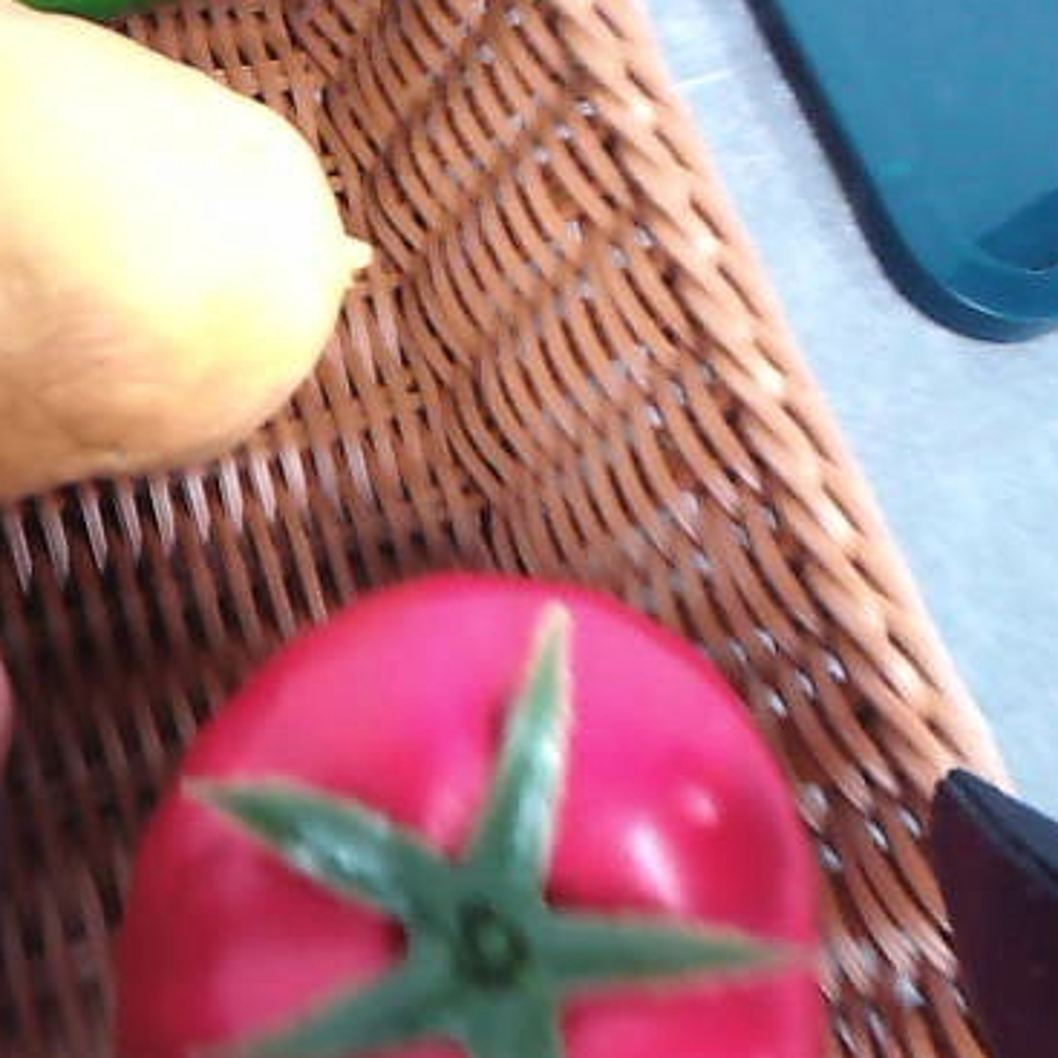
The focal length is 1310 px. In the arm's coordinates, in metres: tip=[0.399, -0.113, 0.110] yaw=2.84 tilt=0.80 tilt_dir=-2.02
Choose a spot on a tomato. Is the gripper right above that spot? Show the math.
Tomato: at (479, 915)
Where the gripper would land: (476, 821)
Error right in the picture ≈ 0.000 m
Error up in the picture ≈ -0.008 m
Picture right, in the arm's axes = (cos(yaw), sin(yaw)) = (cos(2.84), sin(2.84)) = (-0.955, 0.297)
Picture up, in the arm's axes = (-sin(yaw), cos(yaw)) = (-0.297, -0.955)
Move = error right × picture right + error up × picture up = 0.000 × (-0.955, 0.297) + (-0.008) × (-0.297, -0.955) = (0.002, 0.008) m
Goal = tip + move = (0.399, -0.113) + (0.002, 0.008) = (0.401, -0.105) m
Distance to move = √(0.002² + 0.008²) = 0.008 m
Lined up (within 0.02 m)? 0.008 < 0.02, so yes
